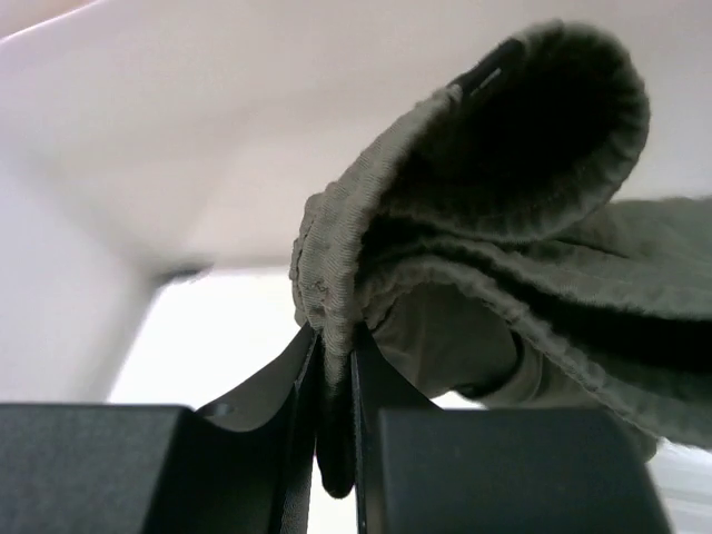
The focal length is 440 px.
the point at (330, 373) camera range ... 11.2 cm
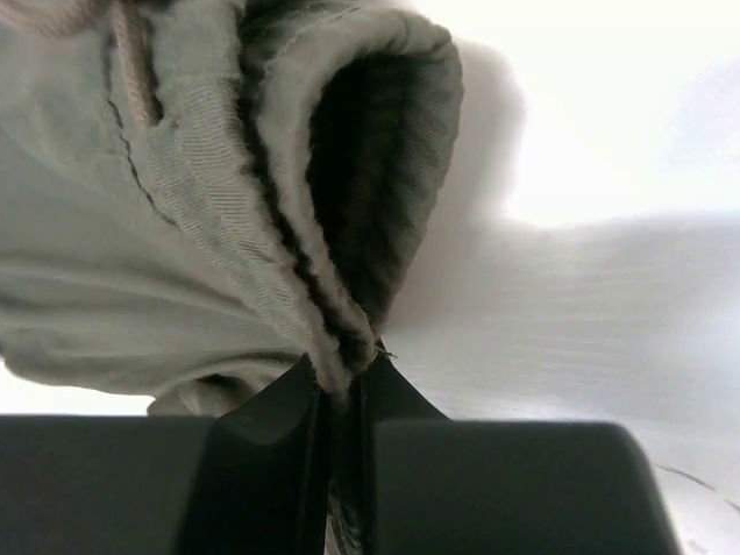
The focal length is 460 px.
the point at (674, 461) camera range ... 15.2 cm
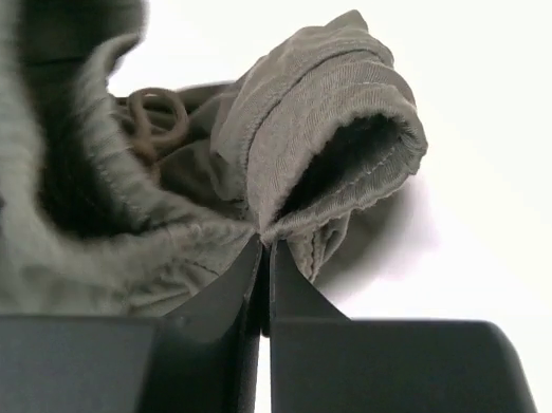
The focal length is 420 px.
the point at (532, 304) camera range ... 34.5 cm
